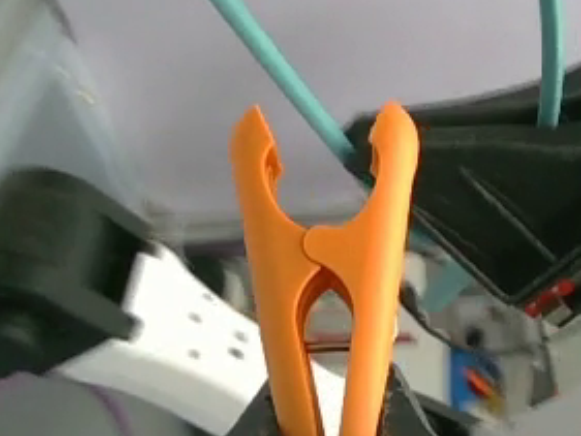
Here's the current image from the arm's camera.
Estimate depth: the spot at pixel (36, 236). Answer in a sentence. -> The spot at pixel (36, 236) sits 14.2 in from the camera.
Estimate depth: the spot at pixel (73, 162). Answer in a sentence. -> The spot at pixel (73, 162) sits 25.6 in from the camera.
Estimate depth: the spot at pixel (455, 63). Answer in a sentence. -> The spot at pixel (455, 63) sits 24.4 in from the camera.
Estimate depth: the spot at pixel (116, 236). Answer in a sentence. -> The spot at pixel (116, 236) sits 15.4 in from the camera.
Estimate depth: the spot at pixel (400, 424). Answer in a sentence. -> The spot at pixel (400, 424) sits 4.2 in from the camera.
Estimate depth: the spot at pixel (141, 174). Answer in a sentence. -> The spot at pixel (141, 174) sits 29.7 in from the camera.
